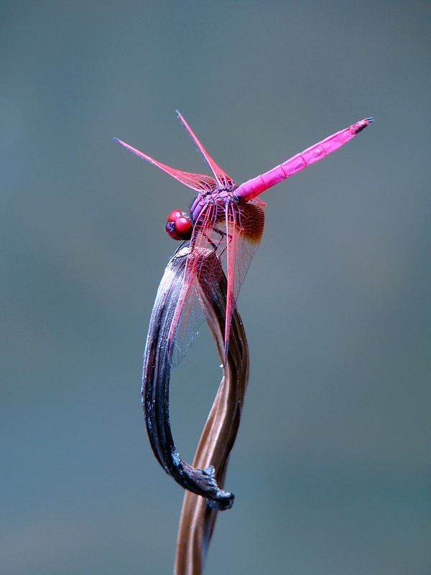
The pink dragonfly at <224, 228> is how far from the camera in centimetres? No need to be exact. Spell it out.
Answer: Fourteen centimetres
Depth of the curved brown stem at <161, 375> from the viewer in centimetres? No need to be exact. Spell it out.
Answer: Thirteen centimetres
